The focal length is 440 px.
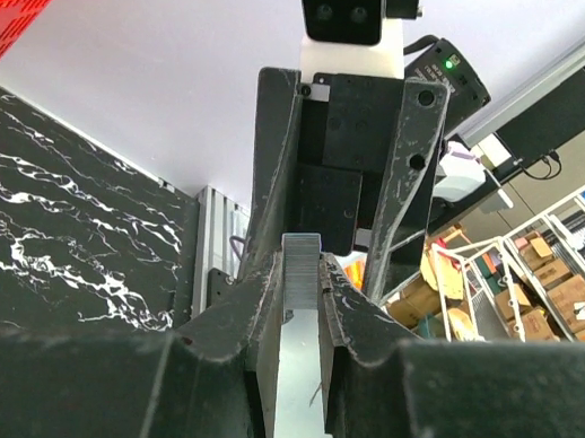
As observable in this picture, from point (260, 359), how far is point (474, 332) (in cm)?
305.8

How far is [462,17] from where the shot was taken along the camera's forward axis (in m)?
0.684

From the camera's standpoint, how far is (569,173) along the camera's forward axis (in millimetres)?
3991

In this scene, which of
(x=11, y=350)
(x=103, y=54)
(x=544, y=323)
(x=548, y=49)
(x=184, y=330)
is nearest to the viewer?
(x=11, y=350)

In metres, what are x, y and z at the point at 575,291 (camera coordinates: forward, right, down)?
(3.413, 2.237, 0.577)

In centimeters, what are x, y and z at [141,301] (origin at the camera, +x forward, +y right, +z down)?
(58.8, -19.9, 10.9)

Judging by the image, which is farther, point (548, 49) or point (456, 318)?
point (456, 318)

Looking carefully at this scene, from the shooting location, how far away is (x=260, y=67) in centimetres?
72.8

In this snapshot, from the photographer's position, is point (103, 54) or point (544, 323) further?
point (544, 323)

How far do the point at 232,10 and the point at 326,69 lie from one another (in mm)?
494

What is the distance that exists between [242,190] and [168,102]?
0.239 m

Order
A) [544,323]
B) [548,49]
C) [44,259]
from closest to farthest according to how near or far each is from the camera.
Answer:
[44,259]
[548,49]
[544,323]

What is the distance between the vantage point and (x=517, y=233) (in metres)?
3.945

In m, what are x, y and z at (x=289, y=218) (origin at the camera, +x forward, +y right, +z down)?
(0.240, -0.001, 0.000)

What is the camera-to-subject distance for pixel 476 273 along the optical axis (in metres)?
3.569

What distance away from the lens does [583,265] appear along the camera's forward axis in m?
3.458

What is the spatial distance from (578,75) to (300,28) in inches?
24.52

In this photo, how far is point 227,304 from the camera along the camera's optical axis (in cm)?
9.7

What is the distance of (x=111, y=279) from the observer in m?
0.571

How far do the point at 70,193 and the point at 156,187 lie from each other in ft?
0.548

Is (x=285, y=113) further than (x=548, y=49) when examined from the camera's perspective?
No

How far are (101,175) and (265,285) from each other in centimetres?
63.8

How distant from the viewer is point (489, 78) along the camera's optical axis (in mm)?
769
